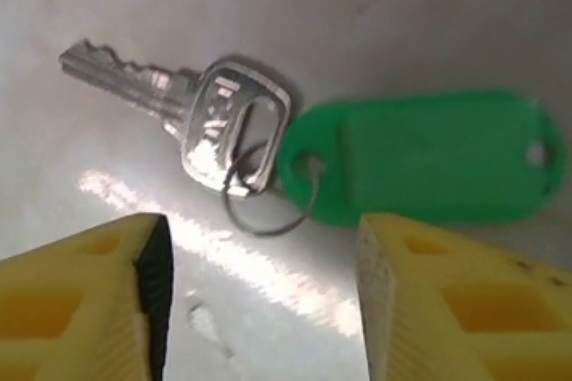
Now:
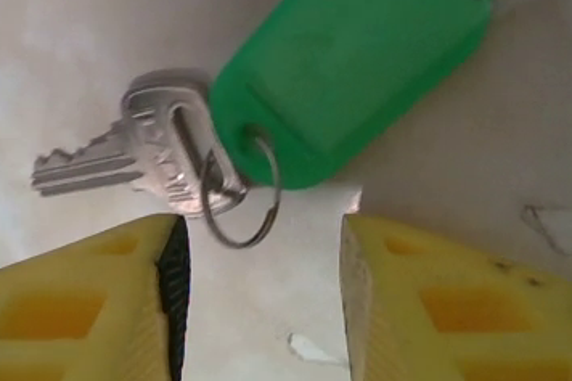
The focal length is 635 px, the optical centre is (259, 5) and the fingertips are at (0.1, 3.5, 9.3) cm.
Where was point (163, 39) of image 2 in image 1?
[285, 45]
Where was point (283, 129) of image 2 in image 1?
[338, 173]
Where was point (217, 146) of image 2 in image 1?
[268, 147]
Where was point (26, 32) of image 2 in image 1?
out of view
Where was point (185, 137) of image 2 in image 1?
[244, 122]
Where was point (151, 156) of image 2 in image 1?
[204, 116]
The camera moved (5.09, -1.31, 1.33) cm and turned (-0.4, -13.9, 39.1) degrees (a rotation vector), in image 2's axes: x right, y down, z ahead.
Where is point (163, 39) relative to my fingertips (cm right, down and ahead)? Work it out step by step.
Same point in image 1: (285, 45)
Lens distortion: small
With the camera's turn undone = (285, 45) rotated by (0.4, 13.9, -39.1) degrees = (451, -36)
Parallax in x = 451 - 163 = 288 px
Pixels from centre = 451 - 259 = 192 px
Depth = (focal length * move right - pixels from centre * move ahead) / parallax = (635 * 5.09 - 192 * 1.33) / 288 = (3232.15 - 255.36) / 288 = 2976.79 / 288 = 10.3 cm
Right of the camera = (x - centre x) * depth / focal length = (163 - 259) * 10.3 / 635 = -1.6 cm
Down from the camera = (y - centre y) * depth / focal length = (39 - 5) * 10.3 / 635 = 0.6 cm
Offset = (right, down, depth) - fingertips = (-1.6, 0.6, 10.3) - (0.1, 3.5, 9.3) = (-1.7, -2.9, 1.0) cm
Between the fingers? no
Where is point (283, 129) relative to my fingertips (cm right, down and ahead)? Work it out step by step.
Same point in image 1: (338, 173)
Lens distortion: small
With the camera's turn undone = (338, 173) rotated by (0.4, 13.9, -39.1) degrees = (587, 34)
Parallax in x = 587 - 283 = 304 px
Pixels from centre = 587 - 259 = 328 px
Depth = (focal length * move right - pixels from centre * move ahead) / parallax = (635 * 5.09 - 328 * 1.33) / 304 = (3232.15 - 436.24) / 304 = 2795.91 / 304 = 9.2 cm
Right of the camera = (x - centre x) * depth / focal length = (283 - 259) * 9.2 / 635 = 0.3 cm
Down from the camera = (y - centre y) * depth / focal length = (129 - 5) * 9.2 / 635 = 1.8 cm
Offset = (right, down, depth) - fingertips = (0.3, 1.8, 9.2) - (0.1, 3.5, 9.3) = (0.2, -1.7, -0.1) cm
Between the fingers? maybe
